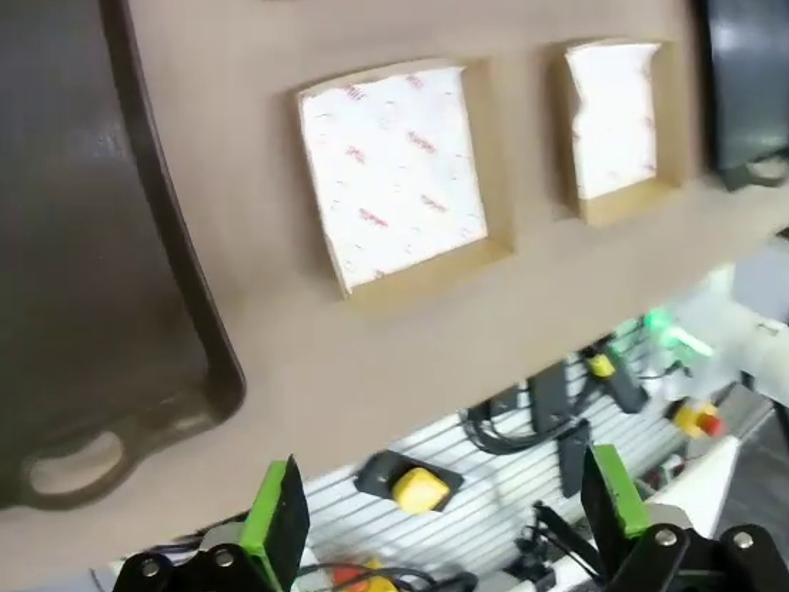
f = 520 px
Operator: Before the grasp: does the box at column 404, row 147 fit within a 200 millimetres grip aperture? Answer yes or no.
Robot: yes
Operator: Can you estimate how far the brown tray at column 116, row 350 is from the box at column 404, row 147 (mm)? Number only.
Robot: 229
Operator: What depth does the camera see the brown tray at (mm)? Number only.
Robot: 273
Operator: How far does the box at column 404, row 147 lie from the point of view of this shot (mm)? Number only.
Robot: 332
